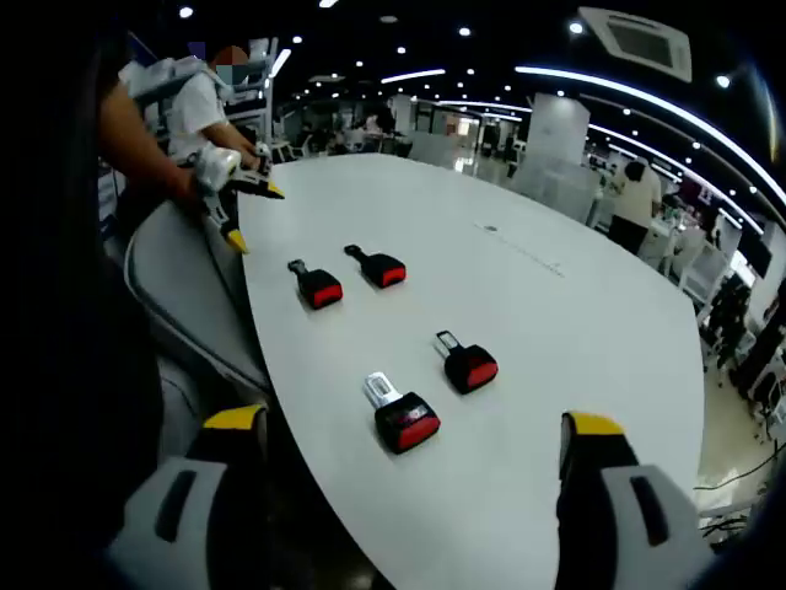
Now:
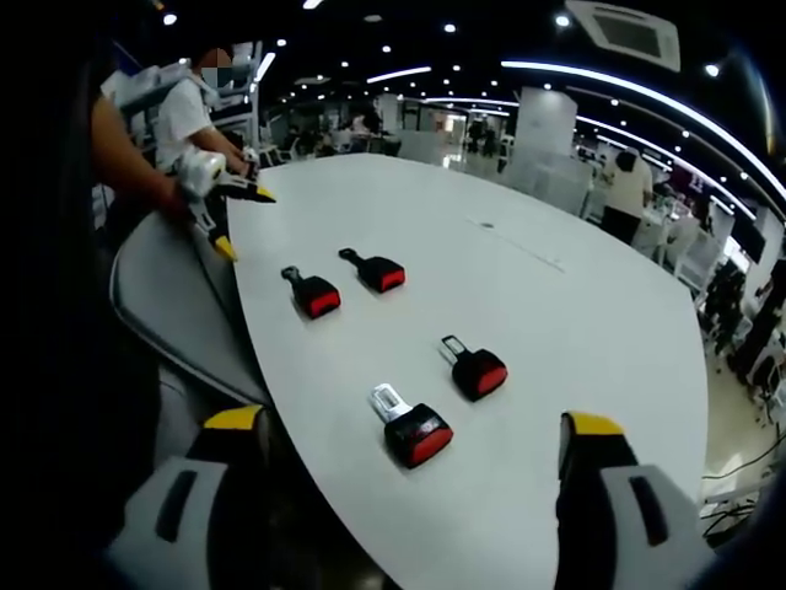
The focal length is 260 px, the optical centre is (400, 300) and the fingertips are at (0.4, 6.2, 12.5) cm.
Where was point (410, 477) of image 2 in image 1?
[397, 463]
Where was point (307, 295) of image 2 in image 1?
[311, 287]
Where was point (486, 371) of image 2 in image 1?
[476, 366]
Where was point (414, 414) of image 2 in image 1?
[403, 402]
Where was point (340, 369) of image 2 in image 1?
[338, 358]
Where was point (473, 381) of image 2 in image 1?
[463, 375]
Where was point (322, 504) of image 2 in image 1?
[319, 499]
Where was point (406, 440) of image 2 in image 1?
[394, 426]
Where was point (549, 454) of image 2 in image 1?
[548, 453]
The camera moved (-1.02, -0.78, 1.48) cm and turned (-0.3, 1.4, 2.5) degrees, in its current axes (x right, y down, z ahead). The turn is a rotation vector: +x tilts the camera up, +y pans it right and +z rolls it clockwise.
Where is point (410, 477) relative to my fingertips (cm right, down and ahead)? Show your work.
In image 1: (397, 463)
Lens distortion: too large to triangulate
Estimated depth: about 19.2 cm
Right of the camera: about 0.9 cm
Down from the camera: about 15.7 cm
From the fingertips = (right, down, depth) - fingertips = (0.9, 15.7, 19.2) - (0.4, 6.2, 12.5) = (0.5, 9.5, 6.7) cm
If I closed now, would that point be between the fingertips? no
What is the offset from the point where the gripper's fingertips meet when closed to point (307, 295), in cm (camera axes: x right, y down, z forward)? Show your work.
In image 1: (311, 287)
Lens distortion: small
Without the rotation = (311, 287) rotated by (0.3, -1.4, -2.5) degrees = (303, 290)
Parallax in y = 290 - 295 = -5 px, too small to triangulate
Estimated depth: about 33.5 cm
Right of the camera: about -12.6 cm
Down from the camera: about -0.6 cm
From the fingertips = (right, down, depth) - fingertips = (-12.6, -0.6, 33.5) - (0.4, 6.2, 12.5) = (-13.0, -6.8, 21.0) cm
If I closed now, would that point be between the fingertips? no
